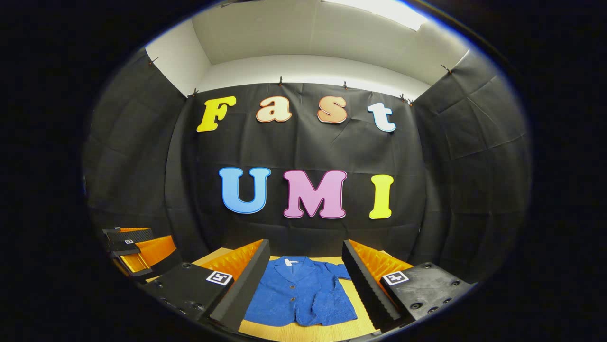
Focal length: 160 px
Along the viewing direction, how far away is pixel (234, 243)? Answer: Around 82.4 centimetres.
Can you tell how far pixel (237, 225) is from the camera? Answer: About 82.6 centimetres from the camera.
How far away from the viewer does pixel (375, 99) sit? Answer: Approximately 96.0 centimetres.
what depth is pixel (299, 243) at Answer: 81.6 centimetres.
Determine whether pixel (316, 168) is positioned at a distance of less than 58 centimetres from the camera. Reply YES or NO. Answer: NO
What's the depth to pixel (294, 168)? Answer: 84.0 centimetres from the camera.
